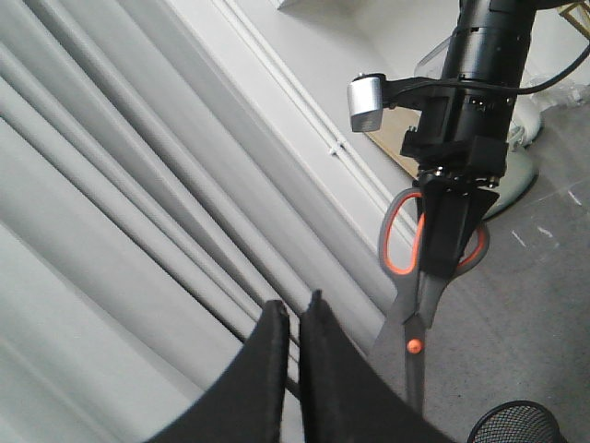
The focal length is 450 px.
viewer distance to the point at (291,83) (cm): 119.6
more remote of the point at (239,36) and the point at (183,347): point at (239,36)
the white curtain at (138,212) depth from viewpoint (cm): 74.0
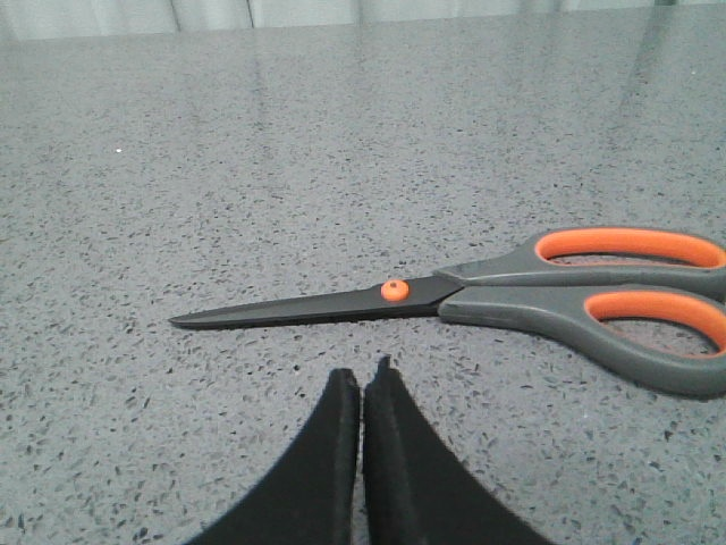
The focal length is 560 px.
viewer distance to the scissors at (499,298) (cm): 19.5
more remote of the point at (601,132) and the point at (119,365): point at (601,132)
the point at (20,43) depth from viewpoint (cm): 56.4
